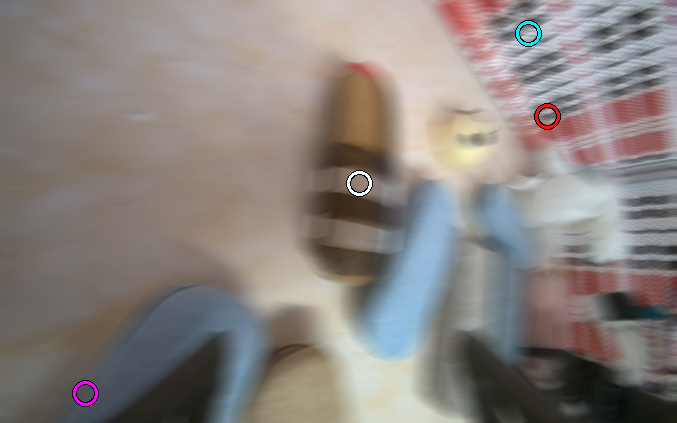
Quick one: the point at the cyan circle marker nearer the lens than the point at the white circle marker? No
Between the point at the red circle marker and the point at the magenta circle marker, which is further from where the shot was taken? point at the red circle marker
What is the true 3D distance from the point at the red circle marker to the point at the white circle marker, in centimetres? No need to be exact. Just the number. 60
